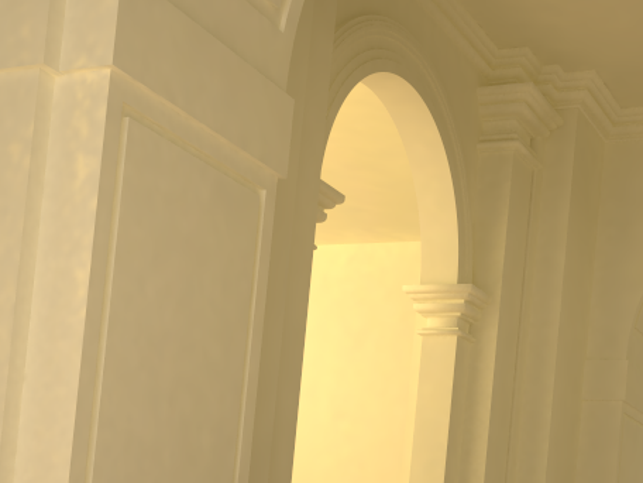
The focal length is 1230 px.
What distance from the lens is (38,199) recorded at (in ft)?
18.1

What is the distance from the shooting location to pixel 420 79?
1093cm

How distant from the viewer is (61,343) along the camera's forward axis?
17.4ft

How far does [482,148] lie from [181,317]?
6.80m

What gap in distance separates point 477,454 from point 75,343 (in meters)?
6.79

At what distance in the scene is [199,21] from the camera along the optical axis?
6154 mm

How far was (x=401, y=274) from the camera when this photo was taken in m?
19.5

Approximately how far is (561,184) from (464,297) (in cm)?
193

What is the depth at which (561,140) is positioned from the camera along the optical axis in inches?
501

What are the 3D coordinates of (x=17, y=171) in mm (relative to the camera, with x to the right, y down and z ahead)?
(-1294, -281, 5515)

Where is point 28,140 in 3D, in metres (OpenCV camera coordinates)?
(-1.24, -0.41, 5.53)

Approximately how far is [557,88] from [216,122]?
723 cm

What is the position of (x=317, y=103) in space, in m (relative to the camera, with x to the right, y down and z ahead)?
(-0.02, -0.89, 8.73)

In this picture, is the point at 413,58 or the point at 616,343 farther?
the point at 616,343

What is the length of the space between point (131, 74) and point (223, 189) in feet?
2.80

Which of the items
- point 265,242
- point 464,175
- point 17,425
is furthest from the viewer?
point 464,175

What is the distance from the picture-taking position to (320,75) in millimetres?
8778

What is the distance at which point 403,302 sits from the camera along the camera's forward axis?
19295 mm

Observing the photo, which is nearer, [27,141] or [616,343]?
[27,141]

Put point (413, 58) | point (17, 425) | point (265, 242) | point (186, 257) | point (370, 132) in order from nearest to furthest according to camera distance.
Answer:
point (17, 425)
point (186, 257)
point (265, 242)
point (413, 58)
point (370, 132)

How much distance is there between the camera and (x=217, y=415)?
20.0 ft

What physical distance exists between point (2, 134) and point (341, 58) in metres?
4.46

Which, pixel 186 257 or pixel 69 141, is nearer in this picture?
pixel 69 141
